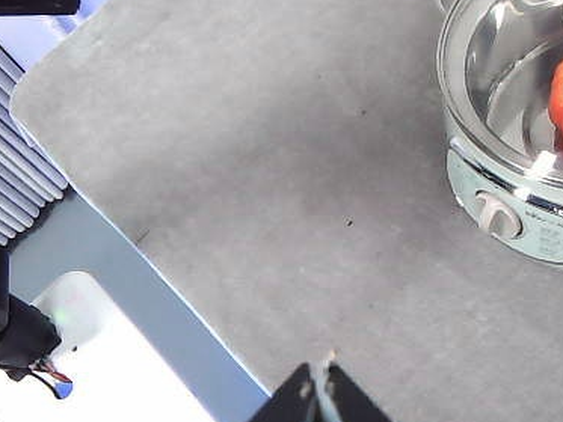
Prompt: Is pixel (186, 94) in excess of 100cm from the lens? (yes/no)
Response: no

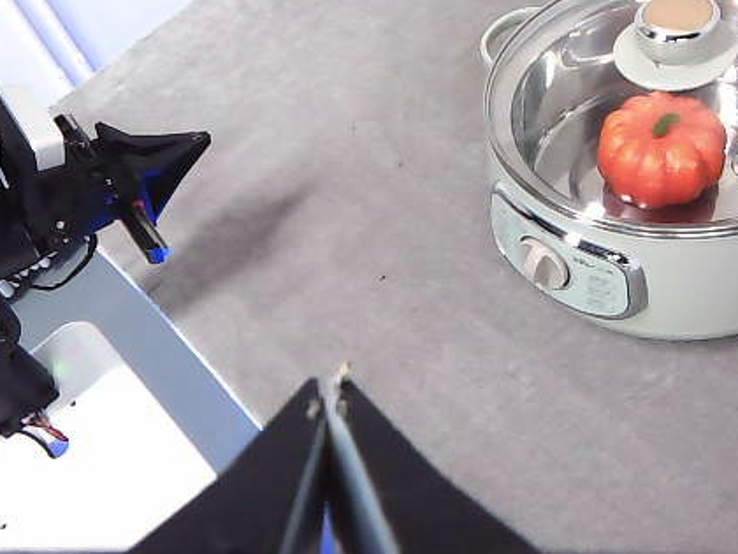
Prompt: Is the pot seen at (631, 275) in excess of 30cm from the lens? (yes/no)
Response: yes

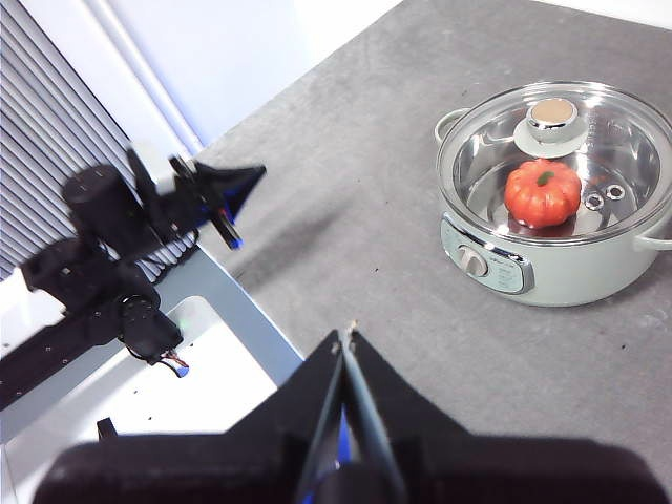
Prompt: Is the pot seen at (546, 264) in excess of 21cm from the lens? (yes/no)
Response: yes

